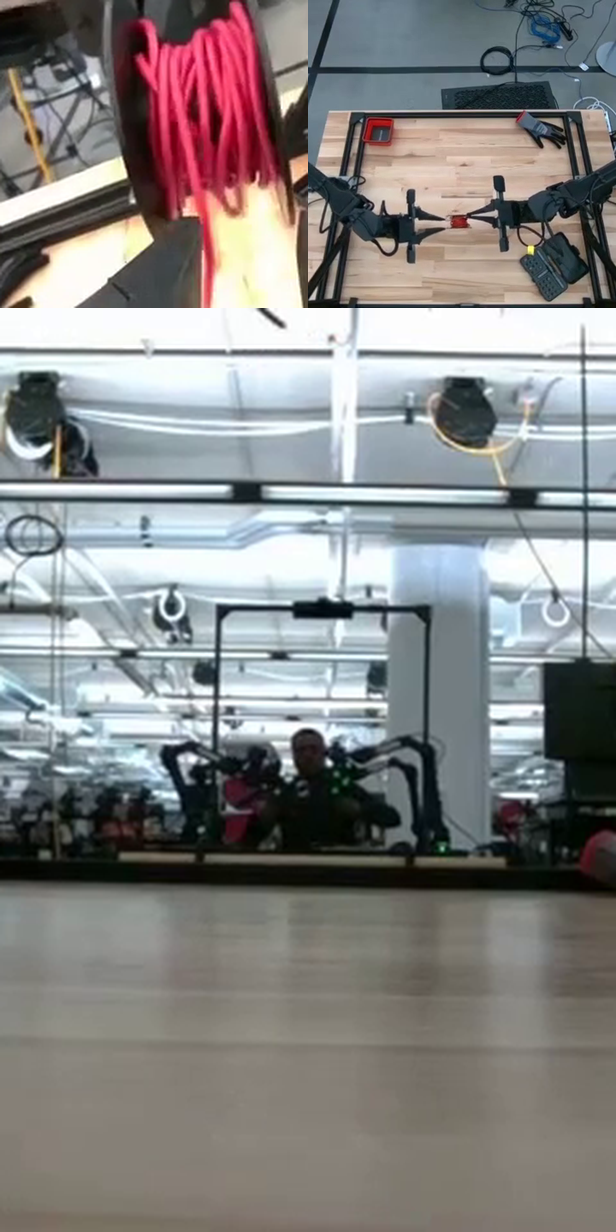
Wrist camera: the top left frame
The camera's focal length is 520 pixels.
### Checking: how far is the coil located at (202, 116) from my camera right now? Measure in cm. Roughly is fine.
around 13 cm

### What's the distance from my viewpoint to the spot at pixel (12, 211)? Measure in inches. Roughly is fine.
around 36 in

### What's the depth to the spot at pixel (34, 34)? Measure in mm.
around 237 mm

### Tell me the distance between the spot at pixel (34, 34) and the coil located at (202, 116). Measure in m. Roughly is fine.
around 0.13 m

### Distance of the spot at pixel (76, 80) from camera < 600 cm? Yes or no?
yes

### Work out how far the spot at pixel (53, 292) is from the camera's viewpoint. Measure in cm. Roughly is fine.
around 67 cm

